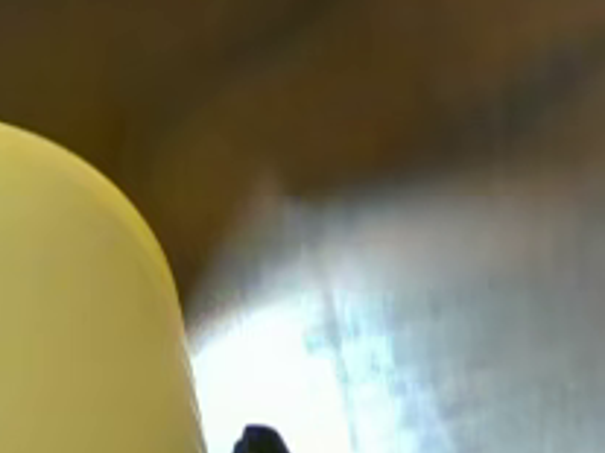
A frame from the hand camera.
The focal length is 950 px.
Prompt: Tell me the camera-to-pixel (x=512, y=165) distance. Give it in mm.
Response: 118

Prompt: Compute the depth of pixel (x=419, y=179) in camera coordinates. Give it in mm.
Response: 120

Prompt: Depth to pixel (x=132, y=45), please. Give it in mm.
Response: 118

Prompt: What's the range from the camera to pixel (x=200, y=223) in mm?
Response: 126

